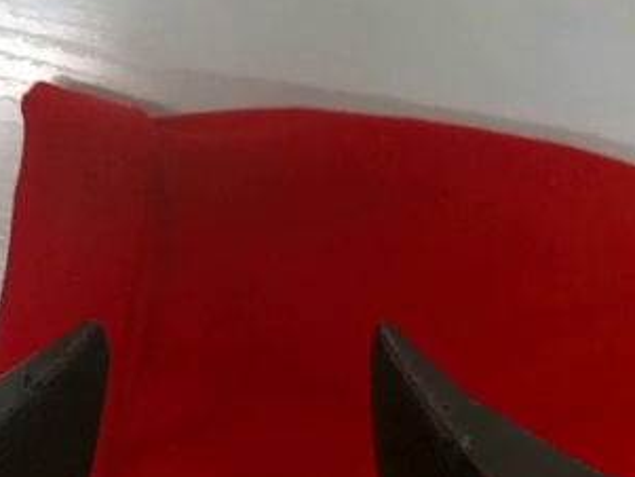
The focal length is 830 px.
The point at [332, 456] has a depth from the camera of 23 centimetres.
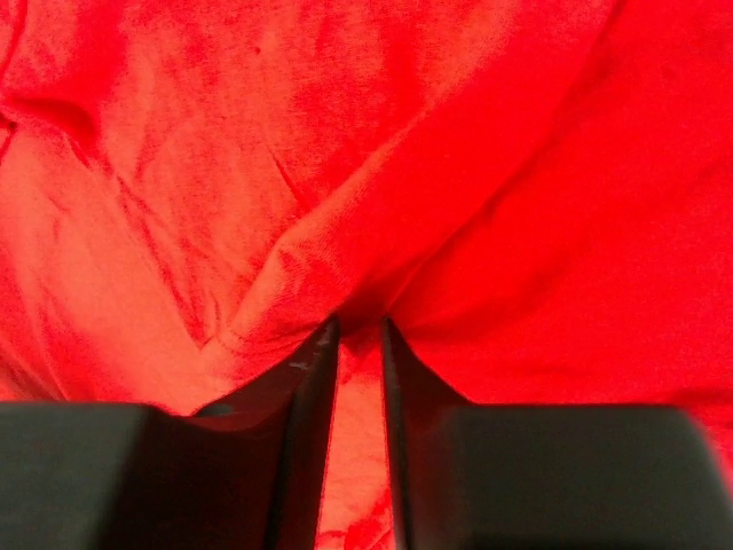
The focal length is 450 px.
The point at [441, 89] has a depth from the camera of 11 centimetres.
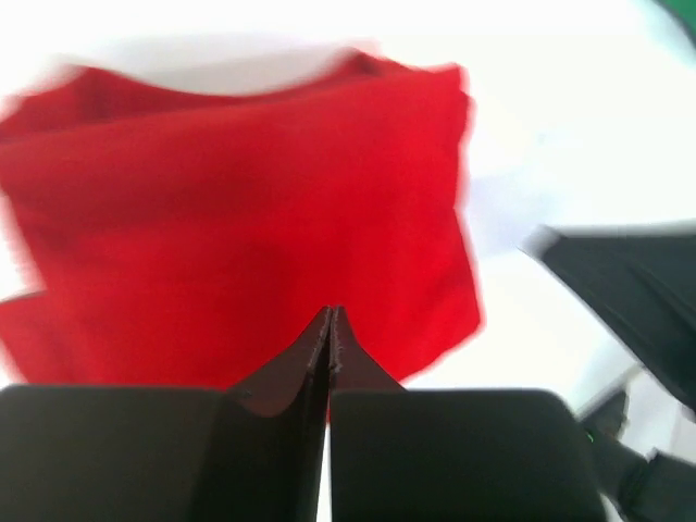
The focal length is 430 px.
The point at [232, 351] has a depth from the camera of 22 centimetres.
